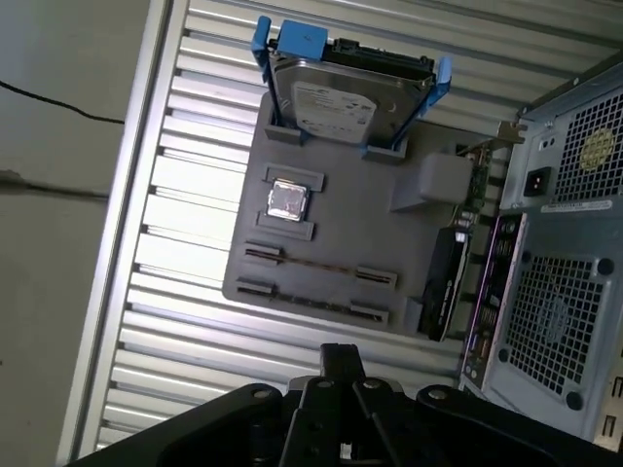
### Quick check: width of the square silver processor at (286,197)? A rough figure will do. Tell me briefly.
About 0.04 m across.

